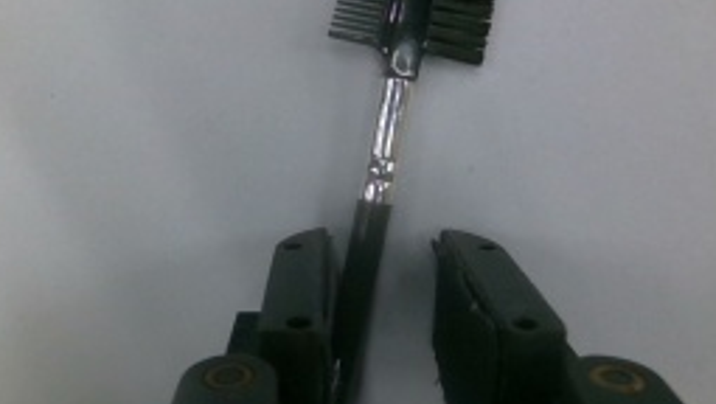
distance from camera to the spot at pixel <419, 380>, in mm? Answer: Approx. 110mm
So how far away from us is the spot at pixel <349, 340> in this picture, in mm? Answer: Approx. 107mm
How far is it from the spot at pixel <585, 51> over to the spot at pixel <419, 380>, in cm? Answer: Approx. 6.3cm
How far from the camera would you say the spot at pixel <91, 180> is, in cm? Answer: Approx. 10.7cm
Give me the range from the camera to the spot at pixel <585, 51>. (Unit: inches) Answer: Approx. 4.0in
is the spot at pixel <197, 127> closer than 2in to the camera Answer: No
